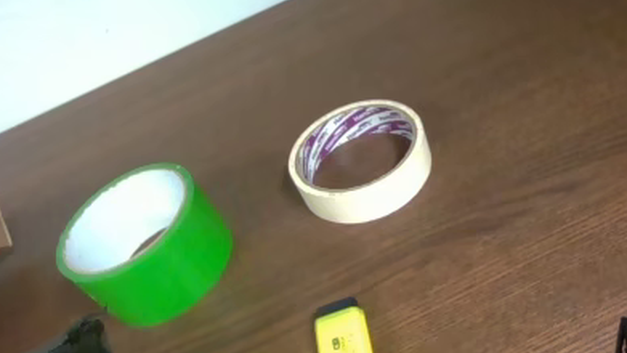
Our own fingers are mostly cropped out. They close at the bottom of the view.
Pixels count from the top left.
Q1. My fingers vs the green-rimmed tape roll at 157,263: how far apart, left to right?
(a) 11.6 centimetres to the left
(b) 11.6 centimetres to the right
A1. a

Q2. My fingers vs the cream-coloured paper tape roll at 361,204: how far apart, left to right?
A2. 0.6 centimetres to the left

Q3. Along the direction of approach, how far does the green-rimmed tape roll at 157,263 lie ahead of the tips?
(a) 16.1 centimetres
(b) 61.3 centimetres
(c) 31.4 centimetres
(d) 119.4 centimetres
A3. a

